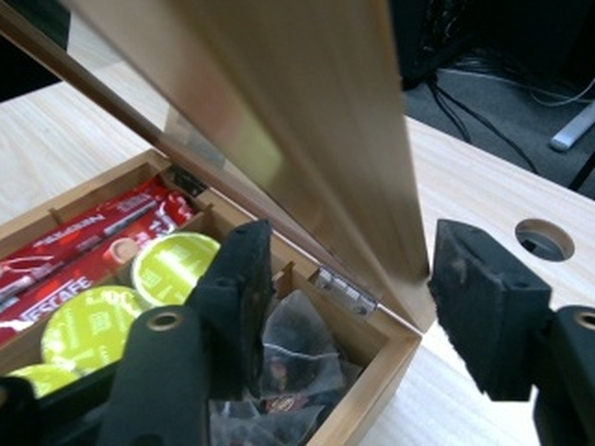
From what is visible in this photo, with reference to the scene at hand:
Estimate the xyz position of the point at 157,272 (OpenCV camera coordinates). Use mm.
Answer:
(-76, 27, 223)

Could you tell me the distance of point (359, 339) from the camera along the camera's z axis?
218mm

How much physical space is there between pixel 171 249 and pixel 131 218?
3.7cm

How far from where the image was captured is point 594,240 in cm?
34.5

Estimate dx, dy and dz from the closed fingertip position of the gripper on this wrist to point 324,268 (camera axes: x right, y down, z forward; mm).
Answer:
(1, 19, 114)

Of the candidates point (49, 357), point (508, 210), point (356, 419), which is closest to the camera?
point (356, 419)

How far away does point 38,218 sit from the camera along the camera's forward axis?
9.96 inches

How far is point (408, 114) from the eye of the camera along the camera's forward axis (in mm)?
1646

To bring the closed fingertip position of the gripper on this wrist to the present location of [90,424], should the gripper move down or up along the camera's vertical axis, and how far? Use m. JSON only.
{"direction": "down", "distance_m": 0.023}

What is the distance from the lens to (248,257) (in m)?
0.082

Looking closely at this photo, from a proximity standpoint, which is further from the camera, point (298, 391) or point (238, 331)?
point (298, 391)

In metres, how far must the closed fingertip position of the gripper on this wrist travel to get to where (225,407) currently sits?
0.125

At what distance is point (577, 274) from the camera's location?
12.58 inches

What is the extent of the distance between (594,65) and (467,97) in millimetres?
540

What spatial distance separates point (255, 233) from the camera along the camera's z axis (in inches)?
3.68

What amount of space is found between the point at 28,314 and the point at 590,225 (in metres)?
0.434

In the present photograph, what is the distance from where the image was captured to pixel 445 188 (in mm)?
390

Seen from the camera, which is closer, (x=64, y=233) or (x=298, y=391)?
(x=298, y=391)

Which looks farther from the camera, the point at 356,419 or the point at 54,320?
the point at 54,320

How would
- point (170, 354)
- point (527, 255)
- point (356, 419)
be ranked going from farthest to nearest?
point (527, 255)
point (356, 419)
point (170, 354)

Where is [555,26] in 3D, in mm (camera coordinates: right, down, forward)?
(968, -738, 1461)

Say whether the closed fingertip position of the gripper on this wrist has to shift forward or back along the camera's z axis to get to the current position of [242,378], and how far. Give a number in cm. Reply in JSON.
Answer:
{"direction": "back", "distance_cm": 3.8}

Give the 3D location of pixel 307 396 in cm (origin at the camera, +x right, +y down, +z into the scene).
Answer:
(0.5, 8.7, 20.1)

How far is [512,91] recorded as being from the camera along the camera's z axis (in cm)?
179.6

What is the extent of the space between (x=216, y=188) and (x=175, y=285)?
7.3cm

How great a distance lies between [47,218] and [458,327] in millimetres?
255

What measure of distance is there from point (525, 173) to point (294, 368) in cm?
33.8
